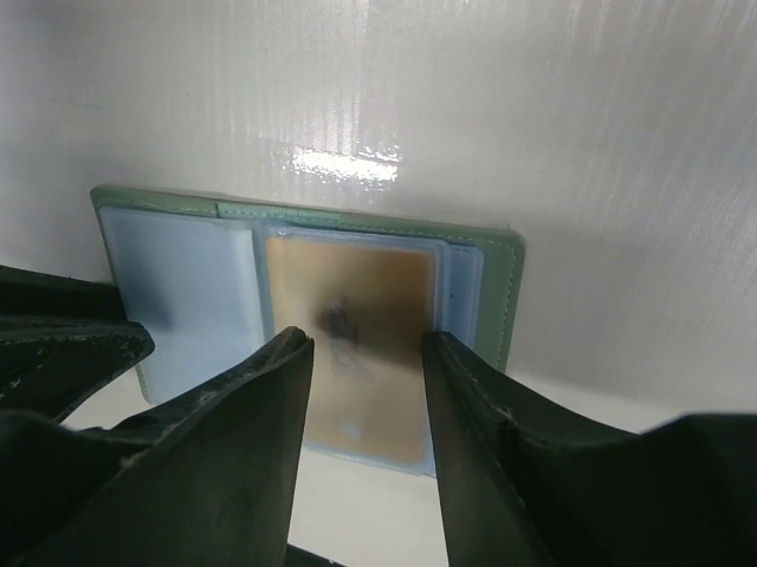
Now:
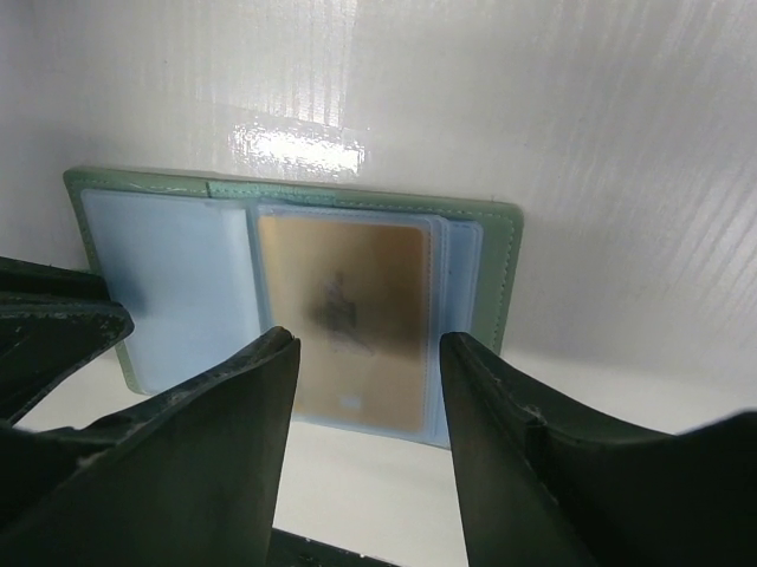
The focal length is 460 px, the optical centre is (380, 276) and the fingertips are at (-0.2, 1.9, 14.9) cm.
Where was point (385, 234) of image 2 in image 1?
[387, 258]
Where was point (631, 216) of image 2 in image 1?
[658, 246]
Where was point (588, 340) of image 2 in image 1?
[611, 369]
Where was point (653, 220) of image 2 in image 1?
[683, 250]
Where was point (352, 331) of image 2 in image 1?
[354, 356]
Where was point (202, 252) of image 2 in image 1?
[211, 270]
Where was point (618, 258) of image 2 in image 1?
[643, 288]
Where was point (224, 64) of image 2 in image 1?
[241, 97]
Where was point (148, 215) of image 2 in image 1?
[160, 233]
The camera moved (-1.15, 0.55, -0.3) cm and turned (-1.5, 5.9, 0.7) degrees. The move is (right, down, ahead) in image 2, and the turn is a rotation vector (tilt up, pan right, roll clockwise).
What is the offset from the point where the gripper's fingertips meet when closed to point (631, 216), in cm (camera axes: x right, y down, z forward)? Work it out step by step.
In image 1: (658, 246)
Lens distortion: small
Without the rotation = (658, 246) rotated by (1.5, -5.9, -0.7) degrees = (597, 233)
Parallax in x = 597 - 631 = -34 px
Pixels from centre = 597 - 380 = 217 px
Depth = (focal length × move right - pixels from centre × move ahead) / parallax = (460 × (-1.15) - 217 × (-0.3)) / (-34) = (-529 - (-65.1)) / (-34) = -463.9 / (-34) = 13.6 cm
Right of the camera = (x - centre x) × depth / focal length = (631 - 380) × 13.6 / 460 = 7.4 cm
Down from the camera = (y - centre y) × depth / focal length = (216 - 276) × 13.6 / 460 = -1.8 cm
From the fingertips = (right, down, depth) - fingertips = (7.4, -1.8, 13.6) - (-0.2, 1.9, 14.9) = (7.6, -3.7, -1.3) cm
Between the fingers? no
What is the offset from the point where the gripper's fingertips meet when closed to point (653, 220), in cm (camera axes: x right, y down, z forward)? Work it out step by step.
In image 1: (683, 250)
Lens distortion: small
Without the rotation = (683, 250) rotated by (1.5, -5.9, -0.7) degrees = (619, 237)
Parallax in x = 619 - 653 = -34 px
Pixels from centre = 619 - 380 = 239 px
Depth = (focal length × move right - pixels from centre × move ahead) / parallax = (460 × (-1.15) - 239 × (-0.3)) / (-34) = (-529 - (-71.7)) / (-34) = -457.3 / (-34) = 13.5 cm
Right of the camera ≈ 8.2 cm
Down from the camera ≈ -1.6 cm
From the fingertips = (right, down, depth) - fingertips = (8.2, -1.6, 13.5) - (-0.2, 1.9, 14.9) = (8.4, -3.5, -1.4) cm
Between the fingers? no
